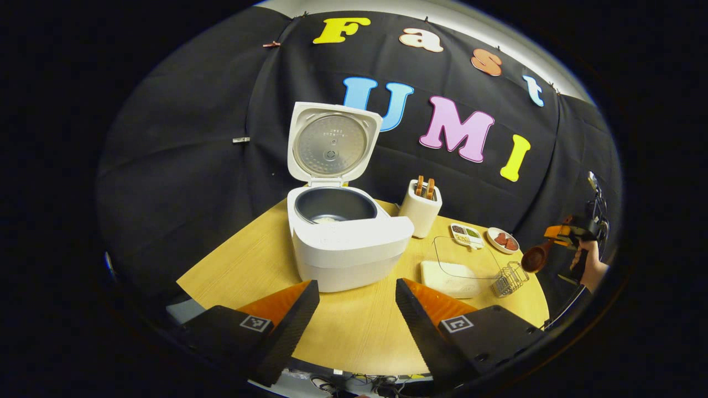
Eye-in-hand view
[request] Check the photo: how much farther is the small plate at [501, 240] than the wooden table at [354, 331]? Report lengths in centimetres. Round it. Number only.
[reply] 35
[request] Depth to pixel [384, 250], please. Report lengths in centimetres. Round it. Number only.
[reply] 28
[request] is the rice cooker at [348, 249] behind the white holder at [420, 208] depth-wise
Return a boolean.
[reply] false
[request] How much farther from the viewer is pixel [401, 258] than pixel [312, 150]? Report lengths in centimetres. Round it. Number only.
[reply] 7
